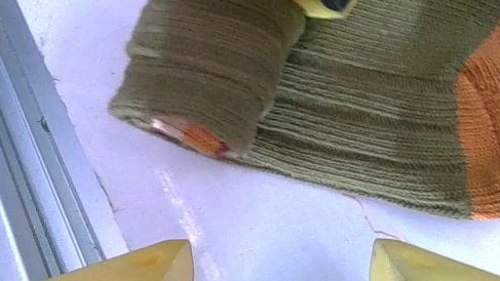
For someone standing behind the camera and facing the same way, is the olive-brown sock at <380, 76> to their right or left of the roll at <206, 66>?
Right.
If the aluminium rail at <10, 167> is pushed straight away from the olive-brown sock at <380, 76>, which way does the aluminium rail at <10, 167> slide in the image, right or left?
Left.
If the roll at <206, 66> should be pushed away from the aluminium rail at <10, 167>, do the fingers go on its left or right side in the camera image?
Left.
Is it true that the roll at <206, 66> is closer to the camera than the aluminium rail at <10, 167>?
Yes.
With fake shallow focus locked on the nearest part of the scene, which of the roll at <206, 66> or the aluminium rail at <10, 167> would look crisper?
The roll.
A graduated filter darkens the photo progressively toward its bottom edge. Which of the aluminium rail at <10, 167> or the olive-brown sock at <380, 76> gets darkened more?
The aluminium rail.
